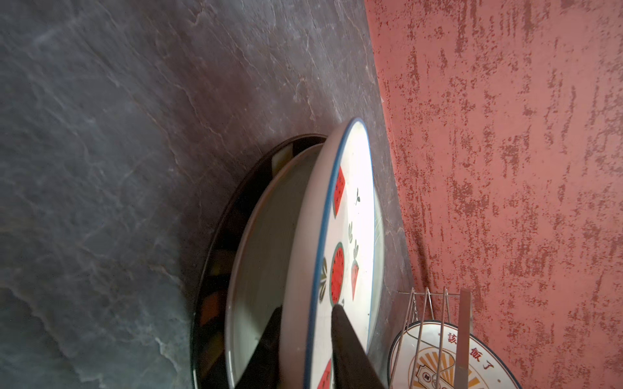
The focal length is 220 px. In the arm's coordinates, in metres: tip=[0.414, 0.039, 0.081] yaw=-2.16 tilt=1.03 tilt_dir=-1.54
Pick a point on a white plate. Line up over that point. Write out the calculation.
White plate: at (490, 373)
Spot straight below the gripper: (258, 298)
Offset right in the picture ≈ 0.344 m
Offset up in the picture ≈ -0.185 m
Picture right, in the arm's axes = (cos(yaw), sin(yaw)) = (cos(-2.16), sin(-2.16)) = (-0.556, -0.831)
Picture up, in the arm's axes = (-sin(yaw), cos(yaw)) = (0.831, -0.556)
Move = offset right × picture right + offset up × picture up = 0.344 × (-0.556, -0.831) + (-0.185) × (0.831, -0.556) = (-0.345, -0.183) m
New position = tip + move = (0.414, 0.039) + (-0.345, -0.183) = (0.069, -0.144) m
Distance to move = √((-0.345)² + (-0.183)²) = 0.391 m
Already lined up (within 0.02 m)? 0.391 ≥ 0.02, so no
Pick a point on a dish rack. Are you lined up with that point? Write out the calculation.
Dish rack: at (466, 301)
Spot straight below the gripper: (258, 298)
Offset right in the picture ≈ 0.340 m
Offset up in the picture ≈ -0.094 m
Picture right, in the arm's axes = (cos(yaw), sin(yaw)) = (cos(-2.16), sin(-2.16)) = (-0.556, -0.831)
Picture up, in the arm's axes = (-sin(yaw), cos(yaw)) = (0.831, -0.556)
Move = offset right × picture right + offset up × picture up = 0.340 × (-0.556, -0.831) + (-0.094) × (0.831, -0.556) = (-0.267, -0.230) m
New position = tip + move = (0.414, 0.039) + (-0.267, -0.230) = (0.147, -0.191) m
Distance to move = √((-0.267)² + (-0.230)²) = 0.352 m
Lined up (within 0.02 m)? 0.352 ≥ 0.02, so no
